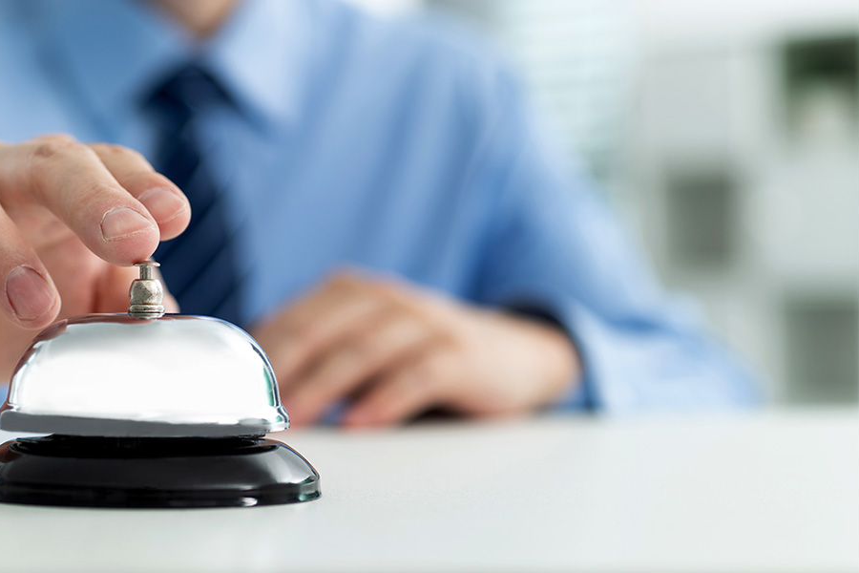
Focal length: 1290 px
What's the distance from my viewpoint to the service bell @ x=143, y=416? Tell me briefly.
Answer: About 37.5 centimeters.
Give me the depth of the silver bell dome @ x=144, y=374. Tell me briefly.
Answer: 37.8 centimeters.
Which is the closer of the two, the tie knot @ x=187, y=93 or the surface at x=197, y=378? Tell me briefly.
Answer: The surface at x=197, y=378 is nearer.
Looking at this photo, what's the depth of the surface at x=476, y=408? Tell me briefly.
Answer: The camera is 61.6 centimeters from the surface at x=476, y=408.
Need depth of the surface at x=424, y=181 from the camera. Tell me briefly.
Answer: About 85.9 centimeters.
